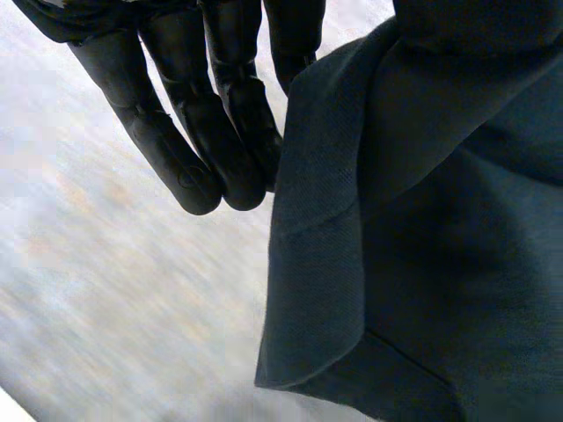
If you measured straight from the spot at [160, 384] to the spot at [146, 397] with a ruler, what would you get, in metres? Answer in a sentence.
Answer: It's about 0.030 m.
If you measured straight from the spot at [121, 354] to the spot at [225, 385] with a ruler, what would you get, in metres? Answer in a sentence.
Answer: It's about 0.183 m.
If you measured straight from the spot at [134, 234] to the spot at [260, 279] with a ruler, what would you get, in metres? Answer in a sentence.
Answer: It's about 0.229 m.
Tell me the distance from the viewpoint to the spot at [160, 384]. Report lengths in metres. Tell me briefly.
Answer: Maybe 0.579 m.
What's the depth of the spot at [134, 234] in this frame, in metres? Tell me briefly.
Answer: Depth: 0.577 m.
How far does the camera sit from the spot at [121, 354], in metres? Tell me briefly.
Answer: Maybe 0.568 m.
